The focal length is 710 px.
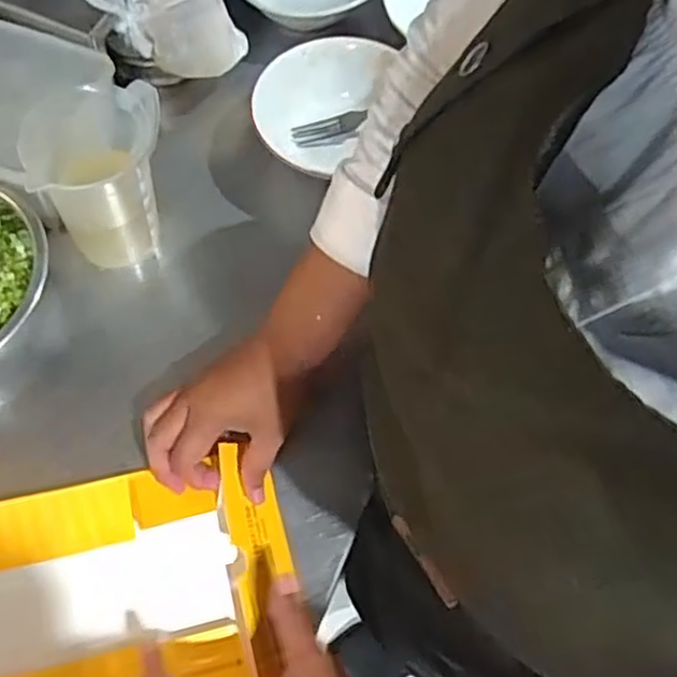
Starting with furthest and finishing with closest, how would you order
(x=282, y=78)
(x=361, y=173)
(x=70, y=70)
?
1. (x=282, y=78)
2. (x=70, y=70)
3. (x=361, y=173)

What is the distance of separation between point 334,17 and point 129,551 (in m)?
0.51

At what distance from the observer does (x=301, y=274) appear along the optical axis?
479 mm

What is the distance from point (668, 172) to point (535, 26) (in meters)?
0.07

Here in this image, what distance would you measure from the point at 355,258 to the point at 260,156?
0.837 feet

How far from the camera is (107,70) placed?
21.70 inches

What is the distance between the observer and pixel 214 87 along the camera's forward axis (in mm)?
663

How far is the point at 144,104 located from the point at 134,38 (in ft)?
0.43

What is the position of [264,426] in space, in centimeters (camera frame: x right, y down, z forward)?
(-5.1, 5.6, 47.2)

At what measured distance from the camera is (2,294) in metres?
0.52

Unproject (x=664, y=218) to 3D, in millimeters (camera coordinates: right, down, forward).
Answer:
(86, -33, 204)

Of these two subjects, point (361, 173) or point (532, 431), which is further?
point (361, 173)

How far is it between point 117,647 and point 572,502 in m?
0.35

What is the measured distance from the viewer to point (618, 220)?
21.5 centimetres

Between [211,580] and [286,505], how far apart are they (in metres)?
0.07

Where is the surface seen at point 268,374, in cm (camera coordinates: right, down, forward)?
(-4.7, 2.2, 45.8)

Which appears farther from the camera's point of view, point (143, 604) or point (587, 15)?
point (143, 604)

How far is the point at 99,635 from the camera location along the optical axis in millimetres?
471

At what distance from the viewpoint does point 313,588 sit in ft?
1.63

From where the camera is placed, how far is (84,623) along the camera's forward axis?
0.47 metres

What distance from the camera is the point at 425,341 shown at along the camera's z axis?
0.884 ft

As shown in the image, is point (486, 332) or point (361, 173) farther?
point (361, 173)

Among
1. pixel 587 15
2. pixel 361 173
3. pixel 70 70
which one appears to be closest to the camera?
pixel 587 15
